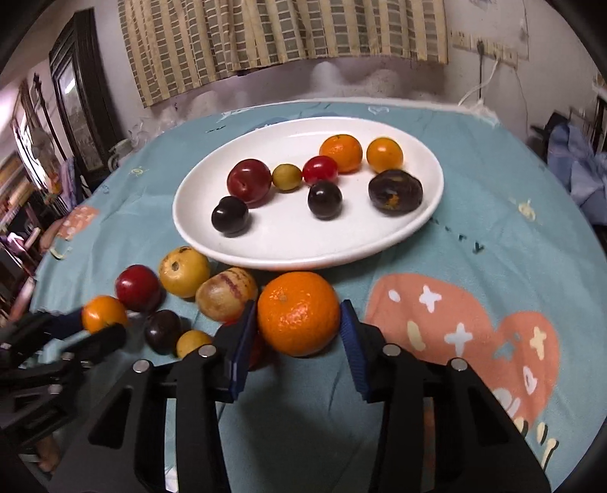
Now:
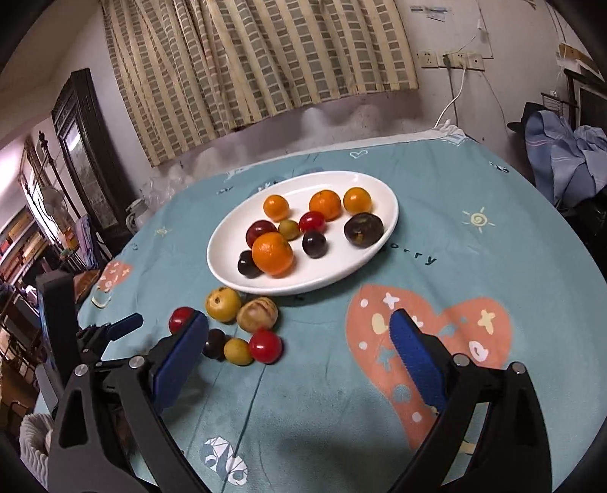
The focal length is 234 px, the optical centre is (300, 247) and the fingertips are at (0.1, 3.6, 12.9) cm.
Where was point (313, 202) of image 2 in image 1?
[326, 146]
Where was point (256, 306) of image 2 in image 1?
[220, 282]
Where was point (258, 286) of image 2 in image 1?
[234, 252]
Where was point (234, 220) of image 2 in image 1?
[217, 160]
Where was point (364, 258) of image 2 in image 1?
[405, 232]
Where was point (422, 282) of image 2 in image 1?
[471, 276]
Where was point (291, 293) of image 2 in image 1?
[282, 269]
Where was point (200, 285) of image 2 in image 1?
[164, 239]
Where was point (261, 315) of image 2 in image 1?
[225, 295]
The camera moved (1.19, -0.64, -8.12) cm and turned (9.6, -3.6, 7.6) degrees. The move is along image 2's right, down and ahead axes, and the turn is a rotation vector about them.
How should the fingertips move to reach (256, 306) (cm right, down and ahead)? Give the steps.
Match in image 1: (220, 282)
Lens distortion: small
Without the rotation = (220, 282) rotated by (-9.6, 3.6, -7.6) degrees = (241, 332)
Parallax in y = 332 − 306 = 26 px
Pixels from centre = 332 − 247 = 85 px
Depth = (focal length × move down − pixels from centre × move ahead) ÷ parallax = (234 × (-0.64) − 85 × (-8.12)) ÷ 26 = (-149.76 − (-690.2)) ÷ 26 = 540.44 ÷ 26 = 20.8 cm
Right of the camera ≈ -4.1 cm
Down from the camera ≈ 5.5 cm
Offset = (right, down, depth) − fingertips = (-4.1, 5.5, 20.8) − (0.1, 3.6, 12.9) = (-4.2, 1.9, 7.9) cm
Between the fingers? no
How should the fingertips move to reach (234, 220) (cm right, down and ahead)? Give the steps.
Match in image 1: (217, 160)
Lens distortion: small
Without the rotation = (217, 160) rotated by (-9.6, 3.6, -7.6) degrees = (229, 213)
Parallax in y = 213 − 220 = -7 px, too small to triangulate
Depth ≈ 36.3 cm
Right of the camera ≈ -10.6 cm
Down from the camera ≈ -4.4 cm
Offset = (right, down, depth) − fingertips = (-10.6, -4.4, 36.3) − (0.1, 3.6, 12.9) = (-10.7, -8.0, 23.4) cm
Between the fingers? no
